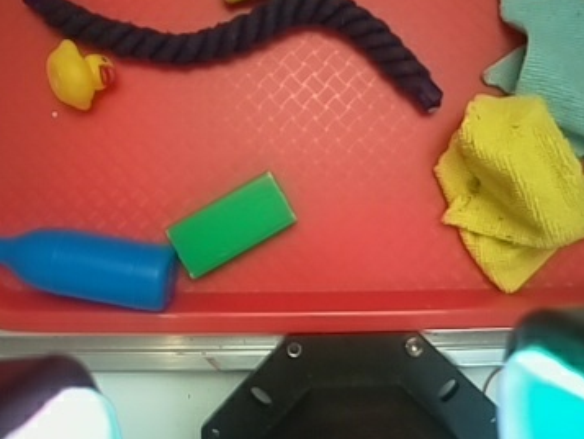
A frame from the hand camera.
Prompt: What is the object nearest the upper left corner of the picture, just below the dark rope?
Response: A yellow rubber duck

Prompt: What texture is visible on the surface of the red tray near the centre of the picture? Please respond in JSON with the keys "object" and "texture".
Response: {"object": "red tray", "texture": "woven crisscross pattern"}

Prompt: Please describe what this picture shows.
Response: The picture shows a red tray holding a dark twisted rope, a yellow rubber duck, a green block, a blue bottle-shaped object, and yellow and teal cloths, with parts of a black gripper visible at the bottom.

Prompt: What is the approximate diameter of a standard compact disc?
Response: A standard compact disc is approximately 12 centimetres in diameter.

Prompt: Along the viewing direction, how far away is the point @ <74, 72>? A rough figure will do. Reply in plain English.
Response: Looks like 26 cm.

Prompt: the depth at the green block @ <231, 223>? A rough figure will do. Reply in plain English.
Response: Depth: 27 cm.

